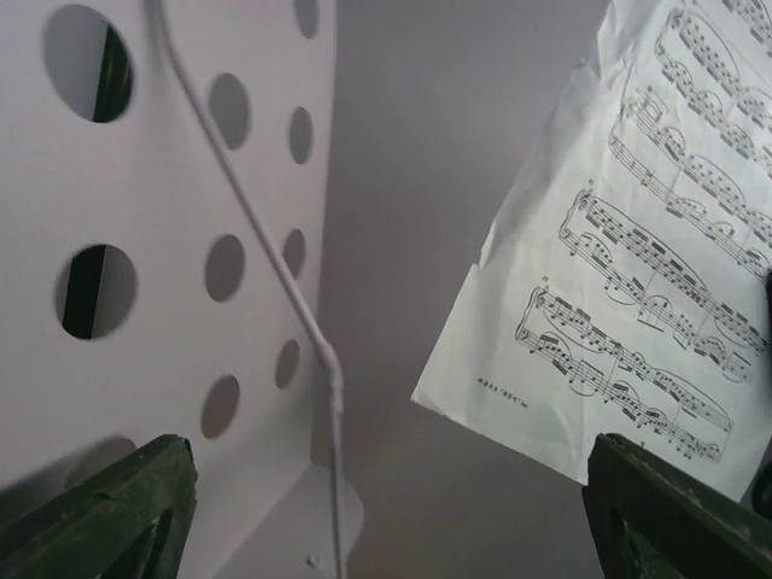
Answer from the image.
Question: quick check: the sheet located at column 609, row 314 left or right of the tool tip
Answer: Right.

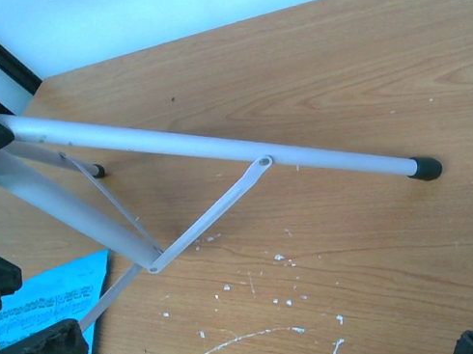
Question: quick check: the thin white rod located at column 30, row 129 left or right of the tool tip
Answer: Left.

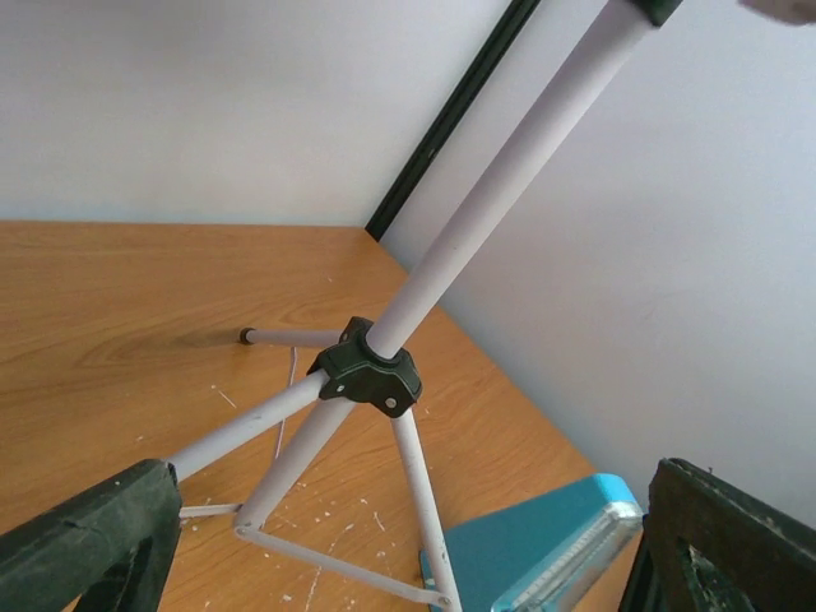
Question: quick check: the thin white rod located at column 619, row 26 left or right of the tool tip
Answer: Right.

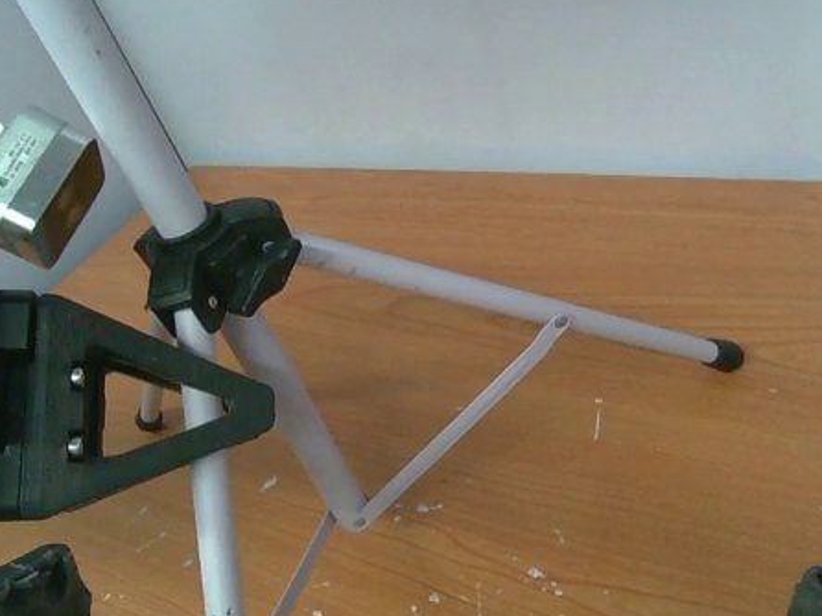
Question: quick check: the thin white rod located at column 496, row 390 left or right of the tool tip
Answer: Right.

